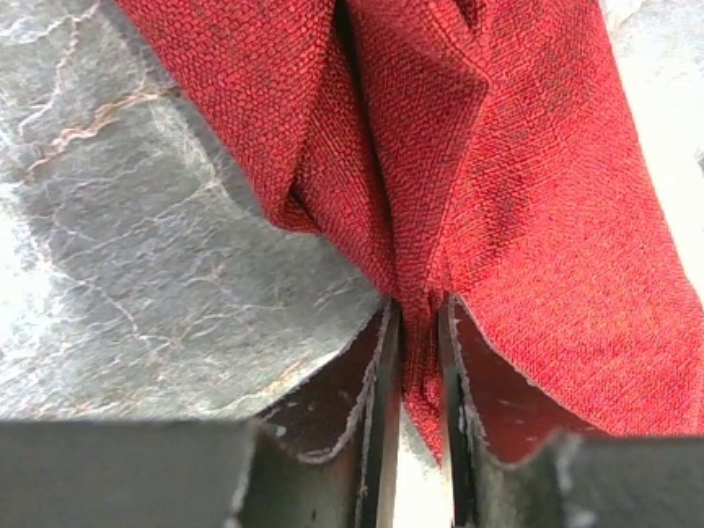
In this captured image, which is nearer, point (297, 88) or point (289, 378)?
point (297, 88)

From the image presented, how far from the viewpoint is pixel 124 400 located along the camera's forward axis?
0.135 m

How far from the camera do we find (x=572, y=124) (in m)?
0.150

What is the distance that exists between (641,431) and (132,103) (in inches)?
6.64

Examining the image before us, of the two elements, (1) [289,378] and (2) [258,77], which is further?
(1) [289,378]

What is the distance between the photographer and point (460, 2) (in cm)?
11.4

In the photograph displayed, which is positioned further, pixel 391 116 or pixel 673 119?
pixel 673 119

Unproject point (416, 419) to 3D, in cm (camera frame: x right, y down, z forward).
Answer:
(1.6, 3.8, 15.8)

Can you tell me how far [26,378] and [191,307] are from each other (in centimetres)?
3.1

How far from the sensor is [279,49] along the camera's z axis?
0.108 metres

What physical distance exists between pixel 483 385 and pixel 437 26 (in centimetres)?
6.1

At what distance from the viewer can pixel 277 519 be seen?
0.046 m

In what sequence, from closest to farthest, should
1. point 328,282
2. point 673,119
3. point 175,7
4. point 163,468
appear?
1. point 163,468
2. point 175,7
3. point 328,282
4. point 673,119

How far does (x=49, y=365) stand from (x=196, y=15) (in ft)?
0.231

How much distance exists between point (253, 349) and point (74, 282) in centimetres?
3.8

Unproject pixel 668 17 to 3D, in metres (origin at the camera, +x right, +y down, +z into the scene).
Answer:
(0.086, -0.068, 0.162)

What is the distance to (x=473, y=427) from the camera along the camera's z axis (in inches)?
3.10

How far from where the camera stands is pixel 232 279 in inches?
5.36

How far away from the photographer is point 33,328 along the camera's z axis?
0.407 feet

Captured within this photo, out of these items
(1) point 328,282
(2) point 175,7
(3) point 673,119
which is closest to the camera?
(2) point 175,7

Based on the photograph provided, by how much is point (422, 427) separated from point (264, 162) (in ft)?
0.261

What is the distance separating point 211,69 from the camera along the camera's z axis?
0.361ft

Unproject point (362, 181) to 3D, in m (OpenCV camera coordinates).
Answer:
(0.002, -0.016, 0.128)
